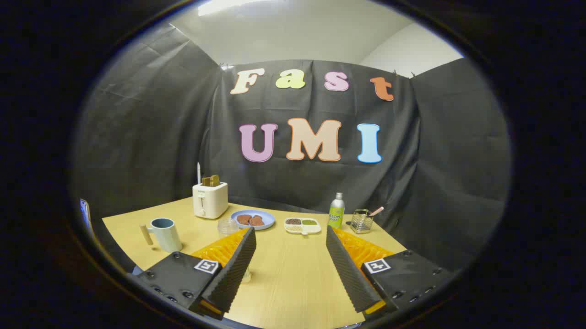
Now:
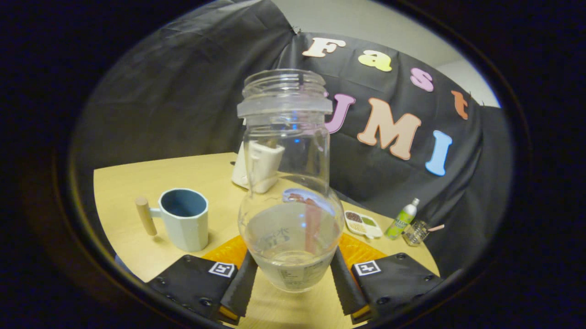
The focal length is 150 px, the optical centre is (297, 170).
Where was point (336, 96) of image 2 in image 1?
[262, 127]
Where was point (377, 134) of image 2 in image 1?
[302, 148]
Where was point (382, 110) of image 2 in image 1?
[301, 126]
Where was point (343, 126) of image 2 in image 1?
[274, 151]
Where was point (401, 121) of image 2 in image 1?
[321, 130]
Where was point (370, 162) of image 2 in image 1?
[306, 173]
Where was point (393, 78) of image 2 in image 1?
[308, 91]
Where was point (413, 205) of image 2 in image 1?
[337, 199]
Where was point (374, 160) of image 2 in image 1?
[309, 170]
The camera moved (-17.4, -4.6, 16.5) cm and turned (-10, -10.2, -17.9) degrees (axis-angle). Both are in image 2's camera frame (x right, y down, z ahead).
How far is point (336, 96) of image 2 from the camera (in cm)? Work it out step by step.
In image 1: (262, 127)
Lens distortion: too large to triangulate
Depth by eye ≈ 81.4 cm
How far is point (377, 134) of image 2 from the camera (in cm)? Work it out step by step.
In image 1: (302, 148)
Lens distortion: too large to triangulate
Depth by eye ≈ 73.9 cm
